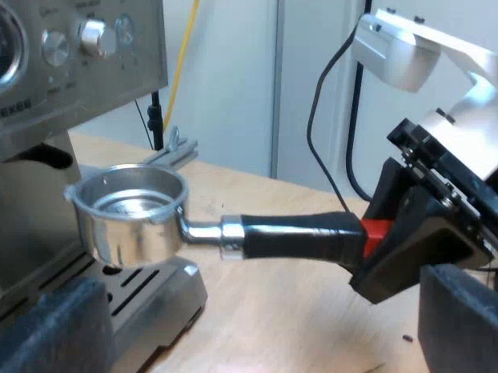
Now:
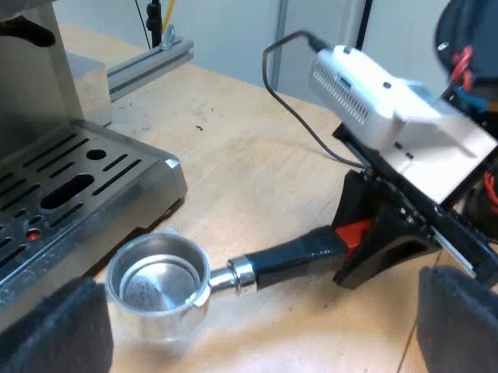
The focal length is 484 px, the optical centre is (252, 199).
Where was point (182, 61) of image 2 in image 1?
[187, 159]
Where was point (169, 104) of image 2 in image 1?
hidden
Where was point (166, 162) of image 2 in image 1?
[186, 269]
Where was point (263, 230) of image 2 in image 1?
[292, 332]
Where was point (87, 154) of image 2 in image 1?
[103, 269]
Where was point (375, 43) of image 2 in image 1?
[370, 122]
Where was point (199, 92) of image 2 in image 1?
[208, 189]
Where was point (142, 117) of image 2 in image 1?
hidden
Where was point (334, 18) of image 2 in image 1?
[327, 103]
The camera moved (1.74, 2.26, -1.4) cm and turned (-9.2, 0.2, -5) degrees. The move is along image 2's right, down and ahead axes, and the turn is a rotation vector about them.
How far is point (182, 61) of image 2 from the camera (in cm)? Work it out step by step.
In image 1: (187, 159)
Lens distortion: small
With the camera's turn undone = (187, 159) rotated by (9.2, -0.2, 5) degrees = (191, 73)
Parallax in y = 73 - 61 = 12 px
Pixels from centre = 73 - 199 = -126 px
Depth = (focal length × move down - pixels from centre × move ahead) / parallax = (484 × 2.26 - (-126) × (-1.4)) / 12 = (1093.84 - 176.4) / 12 = 917.44 / 12 = 76.5 cm
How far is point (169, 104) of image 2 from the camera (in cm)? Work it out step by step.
In image 1: hidden, so can't triangulate
Depth ≈ 67.5 cm
